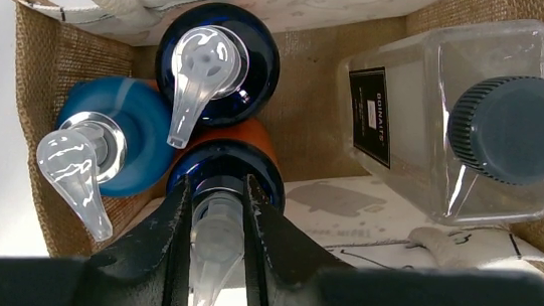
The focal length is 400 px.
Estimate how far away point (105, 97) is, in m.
0.169
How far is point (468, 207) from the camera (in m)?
0.143
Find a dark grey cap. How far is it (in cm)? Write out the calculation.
Location: (501, 129)
Edge pixels: (499, 77), (499, 181)
Apparent size = 181 − 77 = 104 px
Physical size ≈ 3.4 cm
Depth = focal length × physical size ÷ apparent size = 400 × 3.4 ÷ 104 = 13.1 cm
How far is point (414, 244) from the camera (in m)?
0.171
